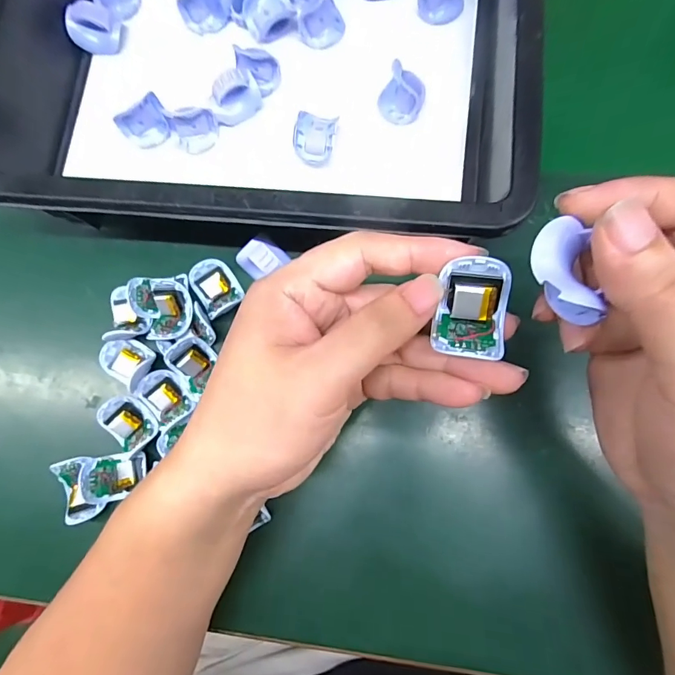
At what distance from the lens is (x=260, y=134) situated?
1.210 ft

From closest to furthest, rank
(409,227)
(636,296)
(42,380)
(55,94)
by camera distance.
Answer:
(636,296)
(409,227)
(42,380)
(55,94)

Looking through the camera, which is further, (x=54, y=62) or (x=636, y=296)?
(x=54, y=62)

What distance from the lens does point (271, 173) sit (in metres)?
0.38

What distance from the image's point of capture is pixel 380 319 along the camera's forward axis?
0.552ft

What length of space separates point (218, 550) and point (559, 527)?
0.856 ft

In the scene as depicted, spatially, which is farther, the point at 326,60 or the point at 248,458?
the point at 326,60

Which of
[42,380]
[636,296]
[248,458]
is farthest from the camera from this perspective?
[42,380]

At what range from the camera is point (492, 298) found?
0.18m

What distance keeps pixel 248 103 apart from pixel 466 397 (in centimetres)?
27.7

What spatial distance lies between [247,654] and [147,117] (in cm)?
49.3

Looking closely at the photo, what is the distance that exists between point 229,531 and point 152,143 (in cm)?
29.2

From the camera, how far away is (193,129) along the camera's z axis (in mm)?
315

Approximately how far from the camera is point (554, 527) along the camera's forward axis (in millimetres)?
323

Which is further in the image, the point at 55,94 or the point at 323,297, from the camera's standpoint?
the point at 55,94

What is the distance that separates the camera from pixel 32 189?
0.829 feet

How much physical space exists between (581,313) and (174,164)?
1.213ft

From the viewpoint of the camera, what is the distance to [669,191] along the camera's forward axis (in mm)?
149

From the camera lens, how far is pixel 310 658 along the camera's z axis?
38.3 cm

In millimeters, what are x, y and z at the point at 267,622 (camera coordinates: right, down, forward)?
(-46, 185, 272)

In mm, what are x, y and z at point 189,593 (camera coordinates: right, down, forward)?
(-73, 126, 206)

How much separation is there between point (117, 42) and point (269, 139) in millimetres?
140

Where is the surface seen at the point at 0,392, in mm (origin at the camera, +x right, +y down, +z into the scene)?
(-253, 42, 314)
